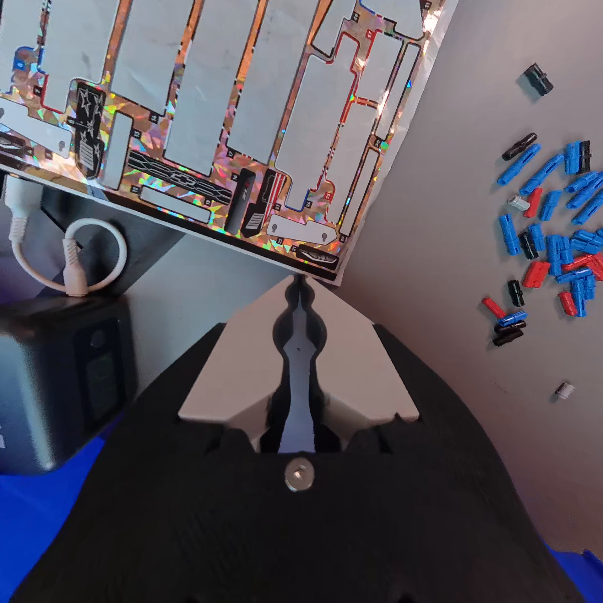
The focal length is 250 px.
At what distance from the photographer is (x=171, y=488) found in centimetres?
4.8

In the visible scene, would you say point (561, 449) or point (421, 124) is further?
point (561, 449)

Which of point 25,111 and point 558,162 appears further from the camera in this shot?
point 558,162

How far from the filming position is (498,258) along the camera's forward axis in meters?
0.152

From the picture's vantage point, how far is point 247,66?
0.120m

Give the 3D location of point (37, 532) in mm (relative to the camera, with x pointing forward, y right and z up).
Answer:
(119, -124, -108)

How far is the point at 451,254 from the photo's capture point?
0.152 metres

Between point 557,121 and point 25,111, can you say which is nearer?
point 25,111

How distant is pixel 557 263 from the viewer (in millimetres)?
147

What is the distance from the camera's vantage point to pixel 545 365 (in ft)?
0.540

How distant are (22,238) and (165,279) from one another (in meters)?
0.073

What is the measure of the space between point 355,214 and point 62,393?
17.1 cm

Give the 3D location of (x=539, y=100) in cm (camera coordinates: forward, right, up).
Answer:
(13.5, 12.7, 10.7)

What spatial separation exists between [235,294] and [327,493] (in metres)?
0.126

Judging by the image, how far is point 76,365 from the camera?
0.122 metres

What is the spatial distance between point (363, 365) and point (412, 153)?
12.7cm

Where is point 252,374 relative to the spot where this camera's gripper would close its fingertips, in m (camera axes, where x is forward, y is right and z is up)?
(-0.077, -0.015, -0.036)

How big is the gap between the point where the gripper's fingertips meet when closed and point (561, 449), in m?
0.217

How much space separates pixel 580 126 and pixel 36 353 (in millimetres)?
288

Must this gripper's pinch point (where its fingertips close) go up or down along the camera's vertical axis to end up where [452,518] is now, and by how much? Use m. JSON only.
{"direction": "down", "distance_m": 0.053}

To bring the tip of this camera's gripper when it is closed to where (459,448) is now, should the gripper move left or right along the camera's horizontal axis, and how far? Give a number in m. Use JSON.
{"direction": "right", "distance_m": 0.037}

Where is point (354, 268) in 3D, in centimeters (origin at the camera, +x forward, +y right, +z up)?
(15.4, 3.2, 2.0)

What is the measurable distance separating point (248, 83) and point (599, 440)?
1.021 ft

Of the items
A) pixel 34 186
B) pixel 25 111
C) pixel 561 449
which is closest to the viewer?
pixel 25 111

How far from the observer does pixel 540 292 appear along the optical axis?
0.155 metres

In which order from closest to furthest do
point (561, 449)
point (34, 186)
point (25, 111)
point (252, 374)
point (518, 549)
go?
point (518, 549) < point (252, 374) < point (25, 111) < point (34, 186) < point (561, 449)

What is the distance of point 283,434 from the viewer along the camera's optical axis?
176mm
